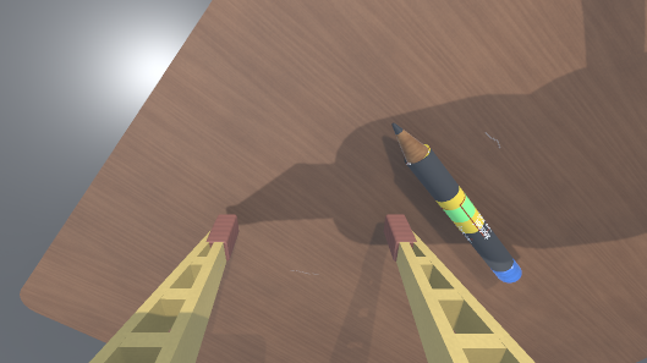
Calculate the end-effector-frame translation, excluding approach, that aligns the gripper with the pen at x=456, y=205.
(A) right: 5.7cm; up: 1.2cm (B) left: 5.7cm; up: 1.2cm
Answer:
(A) right: 5.7cm; up: 1.2cm
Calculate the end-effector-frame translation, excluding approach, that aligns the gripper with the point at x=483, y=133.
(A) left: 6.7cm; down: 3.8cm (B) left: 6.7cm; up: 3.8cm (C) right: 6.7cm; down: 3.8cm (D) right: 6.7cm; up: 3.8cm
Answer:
(D) right: 6.7cm; up: 3.8cm
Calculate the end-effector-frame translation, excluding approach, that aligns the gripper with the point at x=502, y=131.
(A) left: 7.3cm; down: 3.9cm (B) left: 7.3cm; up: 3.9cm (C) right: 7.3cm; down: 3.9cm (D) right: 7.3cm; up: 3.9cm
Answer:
(D) right: 7.3cm; up: 3.9cm
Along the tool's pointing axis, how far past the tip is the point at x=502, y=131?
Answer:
0.7cm
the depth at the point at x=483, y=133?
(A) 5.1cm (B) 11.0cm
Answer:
(B) 11.0cm
